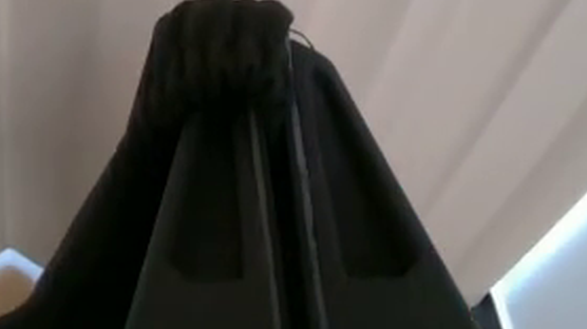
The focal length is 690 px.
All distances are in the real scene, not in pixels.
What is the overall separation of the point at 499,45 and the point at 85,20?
537 mm

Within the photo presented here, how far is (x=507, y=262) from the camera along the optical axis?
4.487ft

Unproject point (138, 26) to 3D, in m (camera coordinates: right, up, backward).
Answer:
(-0.189, 0.170, -0.812)

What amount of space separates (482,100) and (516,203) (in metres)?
0.29

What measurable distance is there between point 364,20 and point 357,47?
0.05m

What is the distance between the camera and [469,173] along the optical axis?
3.750 feet

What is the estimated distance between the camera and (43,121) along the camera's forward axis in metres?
0.94

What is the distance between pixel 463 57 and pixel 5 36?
0.60 meters

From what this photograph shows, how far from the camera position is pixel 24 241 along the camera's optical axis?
1189 millimetres

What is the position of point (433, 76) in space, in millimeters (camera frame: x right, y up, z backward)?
(190, 122, -954)

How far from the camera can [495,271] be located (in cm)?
138.8

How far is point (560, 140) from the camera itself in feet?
3.62

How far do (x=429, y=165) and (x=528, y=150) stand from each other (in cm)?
15.2

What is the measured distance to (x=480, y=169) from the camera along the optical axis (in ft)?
3.74

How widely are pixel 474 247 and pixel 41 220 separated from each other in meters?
0.78

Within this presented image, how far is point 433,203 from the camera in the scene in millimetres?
1189

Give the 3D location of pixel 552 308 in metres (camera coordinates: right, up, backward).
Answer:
(0.431, -0.239, -1.233)

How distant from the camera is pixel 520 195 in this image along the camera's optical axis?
120.3 cm
